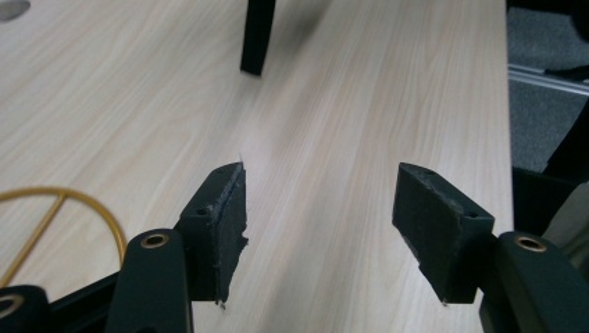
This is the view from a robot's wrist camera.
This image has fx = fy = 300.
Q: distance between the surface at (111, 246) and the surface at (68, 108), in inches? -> roughly 5.5 inches
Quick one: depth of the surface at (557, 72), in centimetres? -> That's 126.4 centimetres.
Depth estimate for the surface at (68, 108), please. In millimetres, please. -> Maybe 251 millimetres.
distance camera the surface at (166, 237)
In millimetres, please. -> 69 millimetres or so.
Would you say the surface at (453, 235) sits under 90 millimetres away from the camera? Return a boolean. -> True
